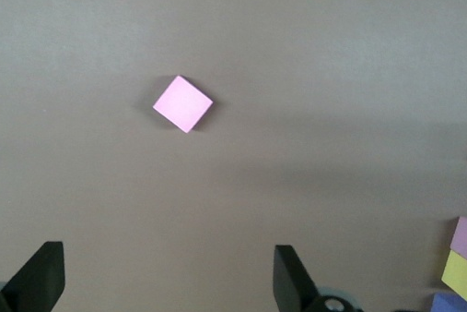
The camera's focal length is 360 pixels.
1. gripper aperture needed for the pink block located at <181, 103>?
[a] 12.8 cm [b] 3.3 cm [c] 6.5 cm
c
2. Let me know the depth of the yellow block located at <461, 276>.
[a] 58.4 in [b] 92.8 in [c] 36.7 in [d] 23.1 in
d
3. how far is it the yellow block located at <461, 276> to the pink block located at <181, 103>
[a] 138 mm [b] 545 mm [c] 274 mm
b
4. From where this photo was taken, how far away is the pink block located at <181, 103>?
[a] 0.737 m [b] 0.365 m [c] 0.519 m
c
